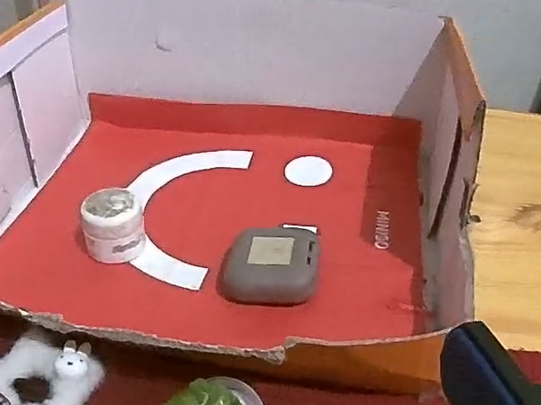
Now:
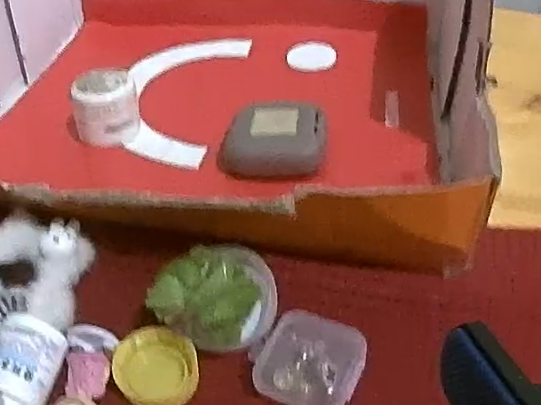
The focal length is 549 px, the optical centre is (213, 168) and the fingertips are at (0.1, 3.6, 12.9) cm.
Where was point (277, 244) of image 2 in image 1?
[268, 374]
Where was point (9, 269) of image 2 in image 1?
[25, 383]
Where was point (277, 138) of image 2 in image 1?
[273, 267]
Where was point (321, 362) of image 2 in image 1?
out of view
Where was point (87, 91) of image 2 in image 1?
[96, 212]
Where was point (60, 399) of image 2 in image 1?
out of view
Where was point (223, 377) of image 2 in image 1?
out of view
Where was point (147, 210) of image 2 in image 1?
[153, 347]
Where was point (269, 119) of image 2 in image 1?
[266, 247]
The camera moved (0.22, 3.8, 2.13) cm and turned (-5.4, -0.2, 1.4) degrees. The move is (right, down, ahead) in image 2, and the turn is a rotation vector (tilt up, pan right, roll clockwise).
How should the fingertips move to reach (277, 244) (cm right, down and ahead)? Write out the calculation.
Same point in image 1: (268, 374)
Lens distortion: too large to triangulate
Estimated depth ≈ 21.8 cm
Right of the camera = (x - centre x) × depth / focal length = (277 - 213) × 21.8 / 549 = 2.5 cm
Down from the camera = (y - centre y) × depth / focal length = (244 - 168) × 21.8 / 549 = 3.0 cm
Offset = (right, down, depth) - fingertips = (2.5, 3.0, 21.8) - (0.1, 3.6, 12.9) = (2.4, -0.6, 8.9) cm
If I closed now, would that point be between the fingertips? no
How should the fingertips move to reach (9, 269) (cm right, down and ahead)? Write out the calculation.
Same point in image 1: (25, 383)
Lens distortion: too large to triangulate
Estimated depth ≈ 21.7 cm
Right of the camera ≈ -8.6 cm
Down from the camera ≈ 4.3 cm
Offset = (right, down, depth) - fingertips = (-8.6, 4.3, 21.7) - (0.1, 3.6, 12.9) = (-8.7, 0.7, 8.8) cm
If I closed now, would that point be between the fingertips? no
